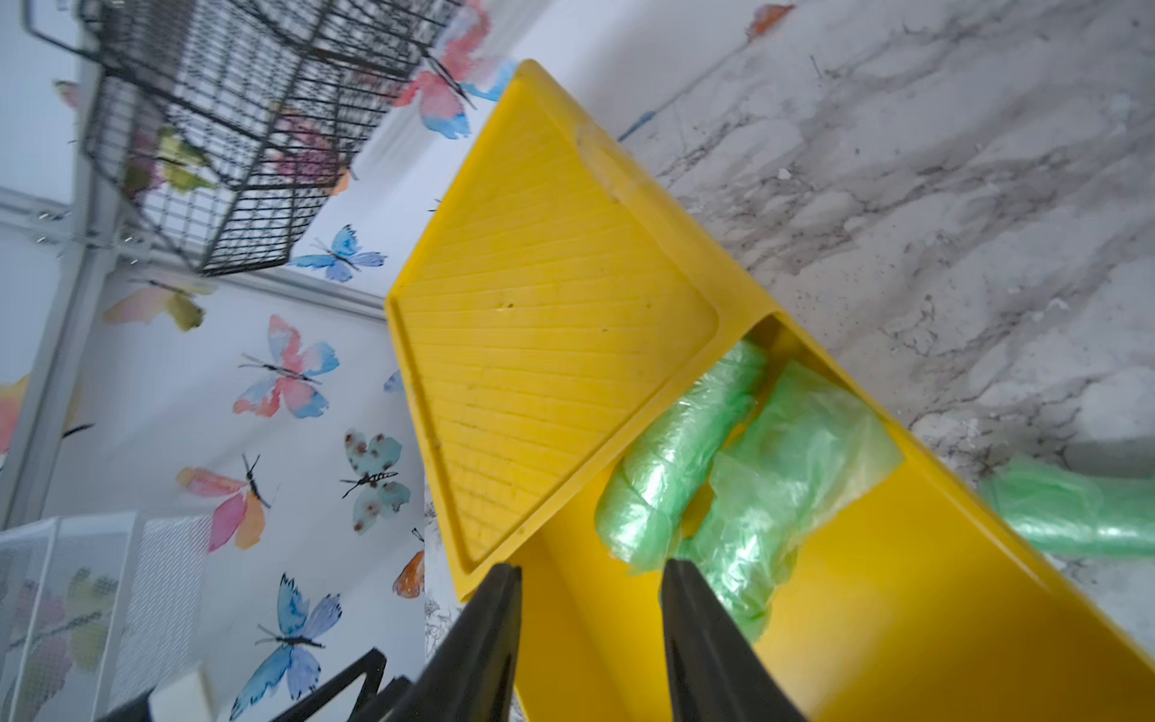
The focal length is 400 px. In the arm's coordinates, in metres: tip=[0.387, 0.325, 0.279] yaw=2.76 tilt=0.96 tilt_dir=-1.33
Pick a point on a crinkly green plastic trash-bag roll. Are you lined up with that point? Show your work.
Crinkly green plastic trash-bag roll: at (816, 449)
Spot straight below the gripper: (718, 547)
Error right in the picture ≈ 0.039 m
Error up in the picture ≈ 0.032 m
Picture right, in the arm's axes = (cos(yaw), sin(yaw)) = (cos(2.76), sin(2.76)) = (-0.928, 0.372)
Picture up, in the arm's axes = (-sin(yaw), cos(yaw)) = (-0.372, -0.928)
Move = error right * picture right + error up * picture up = 0.039 * (-0.928, 0.372) + 0.032 * (-0.372, -0.928) = (-0.048, -0.015) m
Goal = tip + move = (0.387, 0.325) + (-0.048, -0.015) = (0.339, 0.310) m
Distance to move = sqrt((-0.048)^2 + (-0.015)^2) = 0.050 m
Lined up (within 0.02 m)? 0.050 >= 0.02, so no
